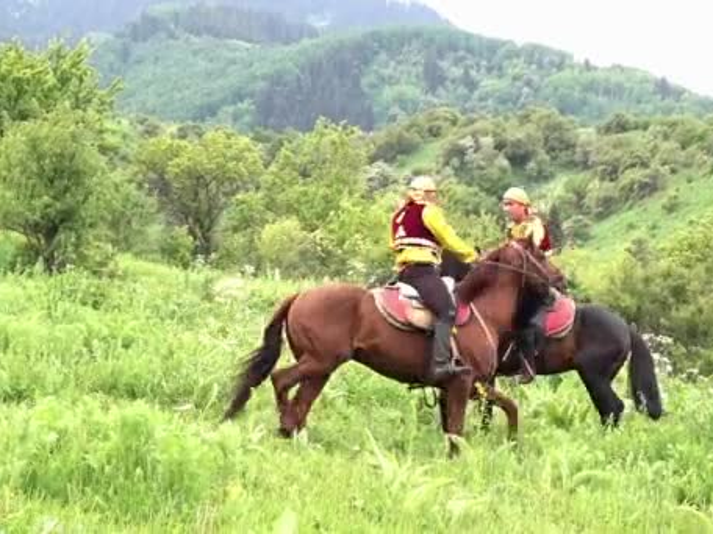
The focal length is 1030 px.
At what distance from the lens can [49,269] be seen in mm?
19835

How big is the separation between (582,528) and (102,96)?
42.6m

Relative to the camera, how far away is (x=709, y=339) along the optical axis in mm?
48914

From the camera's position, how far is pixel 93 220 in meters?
19.9

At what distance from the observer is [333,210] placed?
260 ft

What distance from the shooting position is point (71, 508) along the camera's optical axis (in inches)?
221

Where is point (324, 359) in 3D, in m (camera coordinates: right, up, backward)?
(-0.33, -0.95, -10.52)

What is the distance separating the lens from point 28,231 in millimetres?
19747

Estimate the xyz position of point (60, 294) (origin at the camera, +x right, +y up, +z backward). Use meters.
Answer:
(-4.61, -0.43, -16.14)

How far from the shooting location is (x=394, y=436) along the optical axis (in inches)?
418

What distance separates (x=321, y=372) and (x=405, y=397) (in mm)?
2640

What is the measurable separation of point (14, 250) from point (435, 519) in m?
15.3

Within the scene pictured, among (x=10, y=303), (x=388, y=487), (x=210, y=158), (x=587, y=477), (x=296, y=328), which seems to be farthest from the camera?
(x=210, y=158)

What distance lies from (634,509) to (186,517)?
3.58m

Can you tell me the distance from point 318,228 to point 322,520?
70639 millimetres

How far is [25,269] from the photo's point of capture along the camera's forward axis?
1824 cm

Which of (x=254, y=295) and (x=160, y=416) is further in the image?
(x=254, y=295)

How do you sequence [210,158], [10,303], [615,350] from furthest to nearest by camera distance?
[210,158] > [10,303] > [615,350]

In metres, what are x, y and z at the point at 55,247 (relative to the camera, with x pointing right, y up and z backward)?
(-5.75, 0.37, -19.83)

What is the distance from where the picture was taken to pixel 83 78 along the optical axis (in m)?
45.8

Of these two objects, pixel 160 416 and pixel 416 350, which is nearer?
pixel 160 416

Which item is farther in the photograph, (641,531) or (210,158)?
(210,158)

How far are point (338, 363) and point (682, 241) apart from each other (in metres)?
66.8
